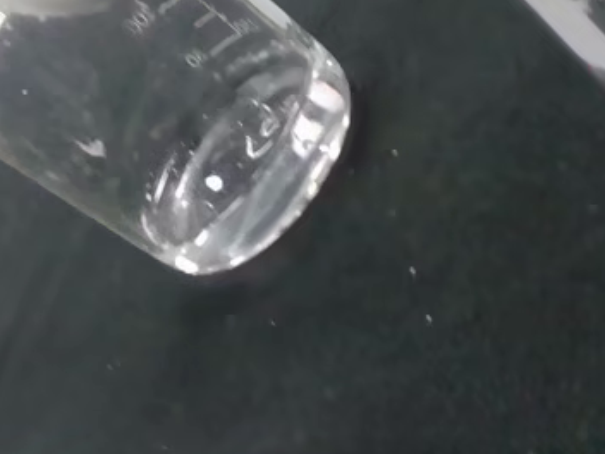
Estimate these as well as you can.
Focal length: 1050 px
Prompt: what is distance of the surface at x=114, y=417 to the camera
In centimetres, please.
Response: The camera is 24.0cm from the surface at x=114, y=417.

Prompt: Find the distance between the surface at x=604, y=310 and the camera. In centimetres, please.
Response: Looks like 15.2cm.

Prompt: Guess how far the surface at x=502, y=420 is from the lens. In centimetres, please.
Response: The depth is 15.5cm.

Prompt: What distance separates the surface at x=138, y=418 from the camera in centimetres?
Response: Close to 23.2cm.

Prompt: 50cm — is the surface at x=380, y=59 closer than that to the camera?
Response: Yes.

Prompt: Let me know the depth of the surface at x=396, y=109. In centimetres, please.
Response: Close to 22.5cm.

